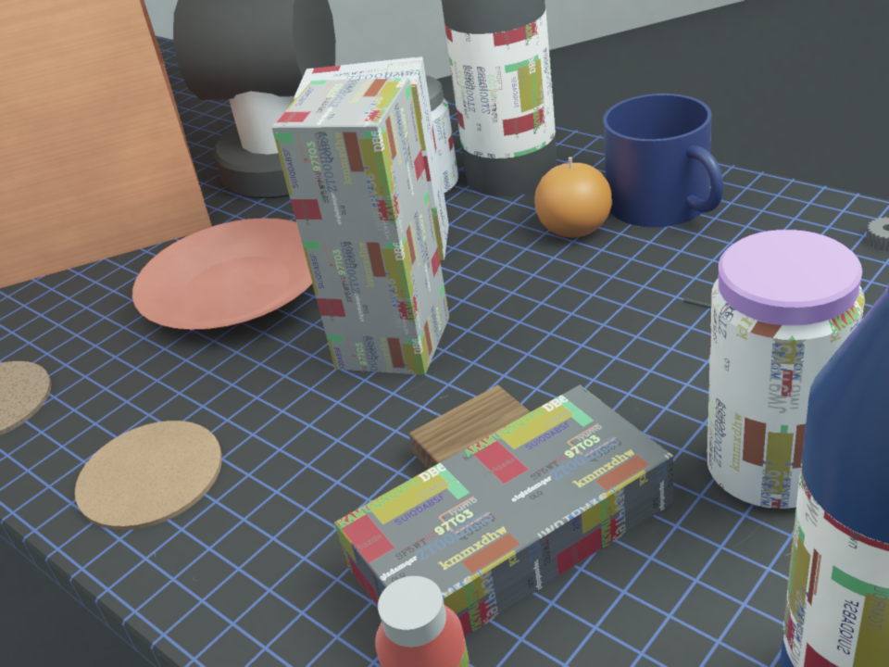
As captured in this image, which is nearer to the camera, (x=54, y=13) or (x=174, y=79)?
(x=54, y=13)

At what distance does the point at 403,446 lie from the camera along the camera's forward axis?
66.9 centimetres

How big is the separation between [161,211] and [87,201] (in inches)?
2.57

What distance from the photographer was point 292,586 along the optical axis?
587mm

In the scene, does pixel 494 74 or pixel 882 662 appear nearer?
pixel 882 662

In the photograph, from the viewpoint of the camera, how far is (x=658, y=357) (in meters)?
0.707

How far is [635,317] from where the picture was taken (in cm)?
74.8

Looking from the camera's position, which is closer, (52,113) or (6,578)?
(52,113)

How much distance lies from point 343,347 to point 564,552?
25.0 cm

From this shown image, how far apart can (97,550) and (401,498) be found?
0.682ft

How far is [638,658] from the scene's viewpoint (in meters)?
0.517

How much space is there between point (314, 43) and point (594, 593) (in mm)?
602

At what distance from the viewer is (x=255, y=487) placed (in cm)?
65.8

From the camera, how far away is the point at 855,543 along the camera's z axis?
0.380 meters

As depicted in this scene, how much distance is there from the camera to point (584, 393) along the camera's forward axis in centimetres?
62.6

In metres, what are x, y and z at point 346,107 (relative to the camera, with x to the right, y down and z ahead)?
(-0.062, -0.144, 0.635)

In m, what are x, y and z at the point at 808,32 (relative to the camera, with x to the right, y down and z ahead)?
(1.150, -0.948, 3.139)
